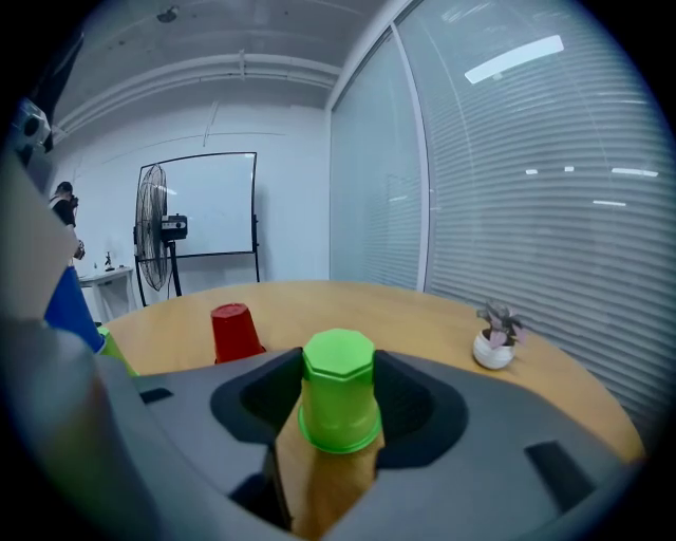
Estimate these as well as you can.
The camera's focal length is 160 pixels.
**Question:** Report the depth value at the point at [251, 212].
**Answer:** Depth: 1.19 meters.

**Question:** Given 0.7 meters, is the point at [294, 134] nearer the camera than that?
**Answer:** nope

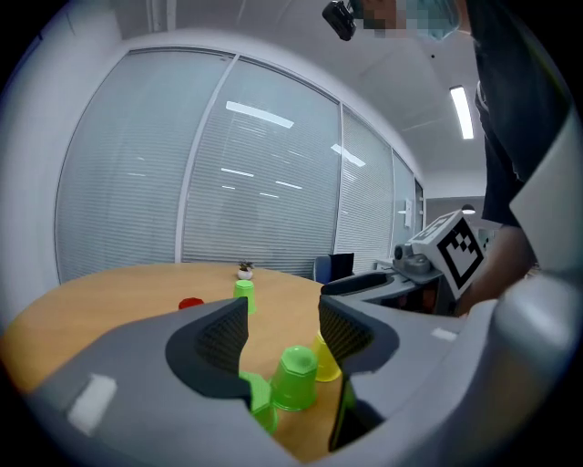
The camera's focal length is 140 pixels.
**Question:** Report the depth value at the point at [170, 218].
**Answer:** Depth: 0.59 meters.

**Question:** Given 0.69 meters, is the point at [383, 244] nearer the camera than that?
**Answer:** nope

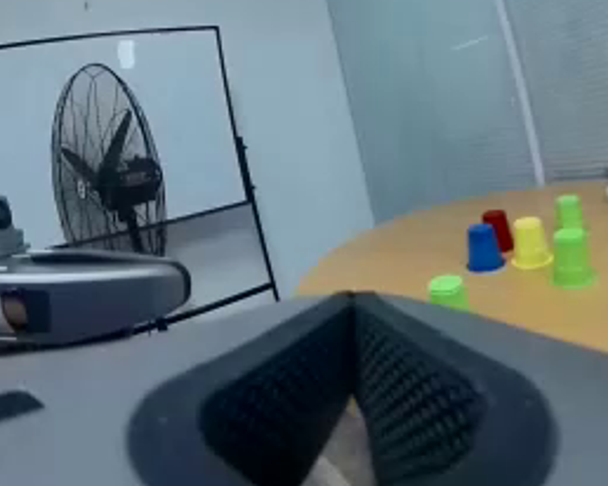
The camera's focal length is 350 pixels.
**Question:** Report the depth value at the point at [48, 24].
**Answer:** Depth: 1.47 meters.

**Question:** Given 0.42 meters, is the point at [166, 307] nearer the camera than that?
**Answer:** yep

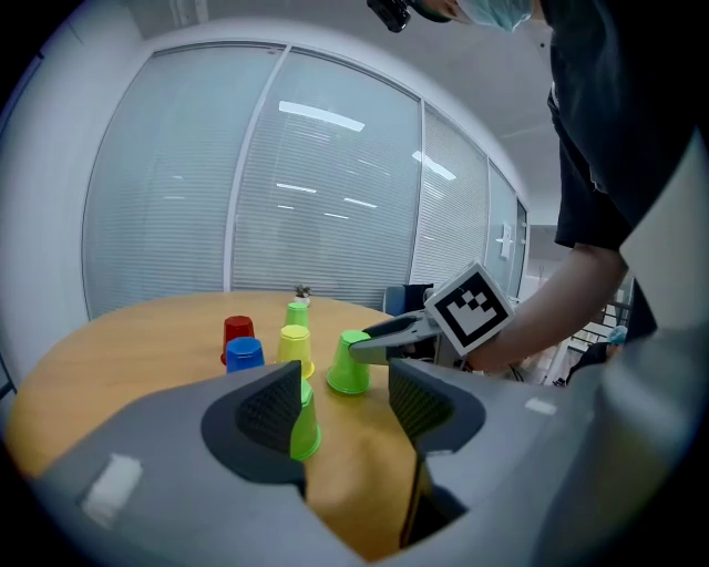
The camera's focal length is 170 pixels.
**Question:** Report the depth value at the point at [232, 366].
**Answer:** Depth: 0.17 meters.

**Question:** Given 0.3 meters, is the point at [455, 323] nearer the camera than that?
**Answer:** yep

